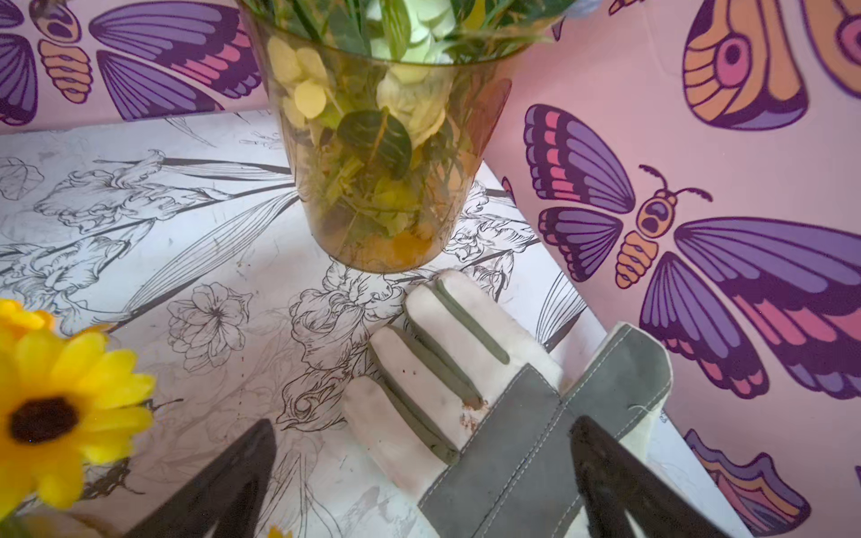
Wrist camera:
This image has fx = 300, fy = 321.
[request] State the lateral offset of the amber vase at pixel (377, 162) with respect to the gripper tips.
[reply] Left: 28mm
[request] Along the direction of approach, how far does the amber vase at pixel (377, 162) lie ahead of the tips?
[reply] About 116mm
[request] Based on the wrist camera image, which vertical direction must the end effector shift to point directly at the amber vase at pixel (377, 162)?
[reply] Up
